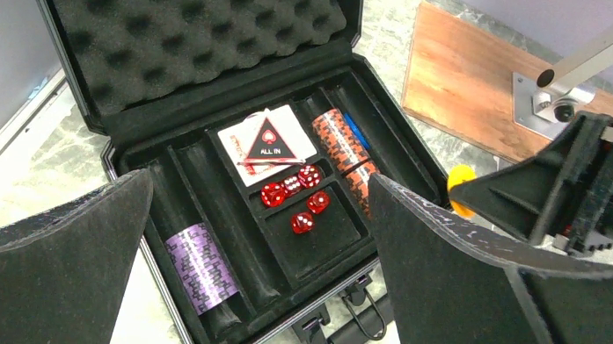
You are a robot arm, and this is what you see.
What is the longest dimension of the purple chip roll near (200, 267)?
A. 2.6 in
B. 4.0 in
A.
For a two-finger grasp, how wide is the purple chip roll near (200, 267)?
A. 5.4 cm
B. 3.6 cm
B.
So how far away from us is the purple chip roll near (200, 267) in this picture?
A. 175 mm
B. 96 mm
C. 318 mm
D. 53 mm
C.
